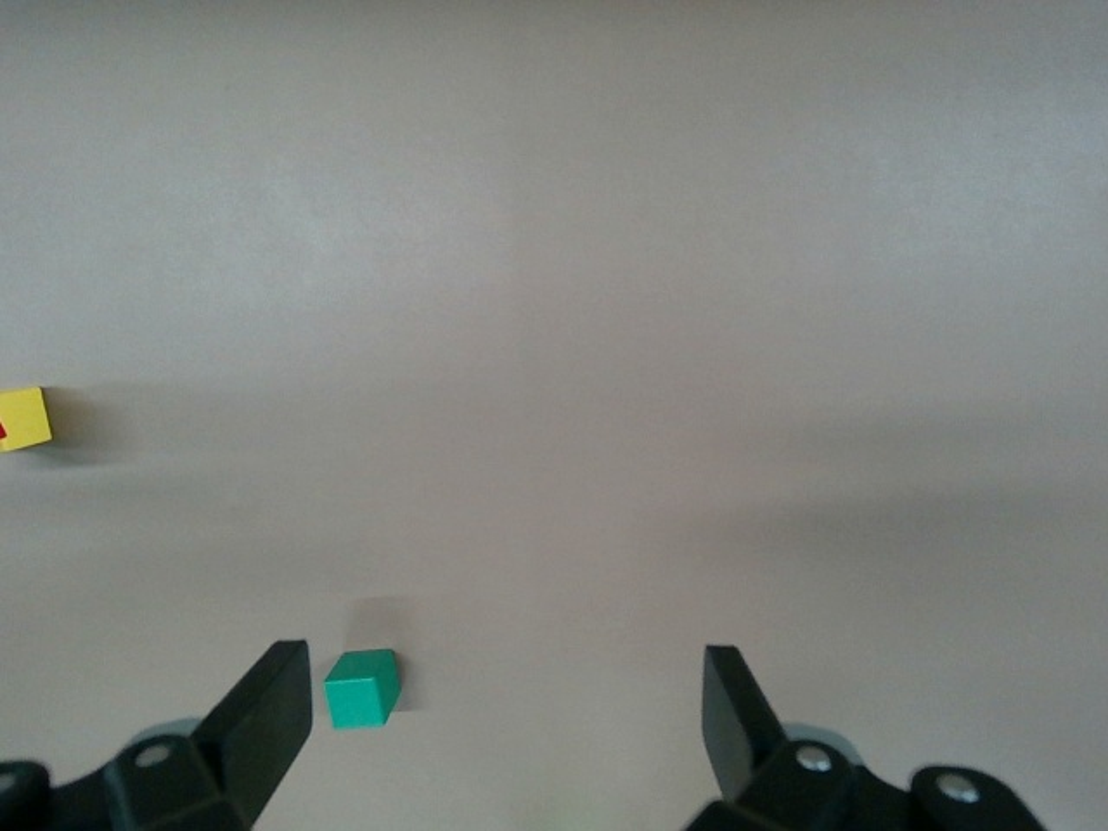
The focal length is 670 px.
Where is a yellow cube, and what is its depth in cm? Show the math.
Location: (23, 419)
Edges: (21, 388), (27, 448)
Size in pixels = sqrt((27 - 21)^2 + (448 - 388)^2) = 60 px
True size: about 5.4 cm
Depth = focal length * true size / size in pixels = 670 * 5.4 / 60 = 60.3 cm
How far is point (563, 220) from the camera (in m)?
0.549
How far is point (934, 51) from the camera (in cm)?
51.2
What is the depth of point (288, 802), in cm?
66.7
